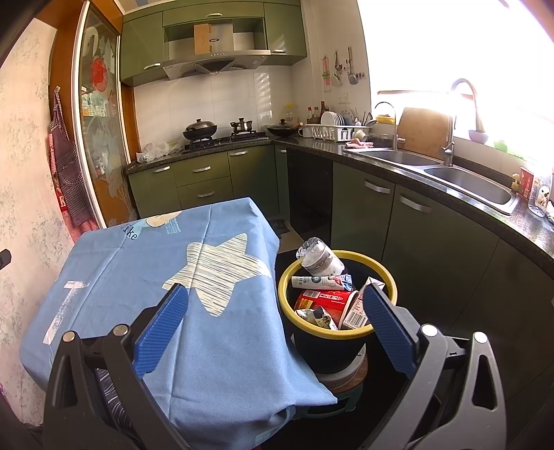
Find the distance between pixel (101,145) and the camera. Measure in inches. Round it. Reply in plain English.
Depth: 40 in.

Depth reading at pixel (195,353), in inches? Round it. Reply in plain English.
Roughly 9 in from the viewpoint.

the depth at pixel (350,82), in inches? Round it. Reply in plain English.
I'd say 51 in.

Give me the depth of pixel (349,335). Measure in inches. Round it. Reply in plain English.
11 in.

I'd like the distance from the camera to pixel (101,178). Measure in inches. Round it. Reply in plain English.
40 in.

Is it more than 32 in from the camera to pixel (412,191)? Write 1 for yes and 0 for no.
0

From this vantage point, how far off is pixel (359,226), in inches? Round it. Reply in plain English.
It's 35 in away.

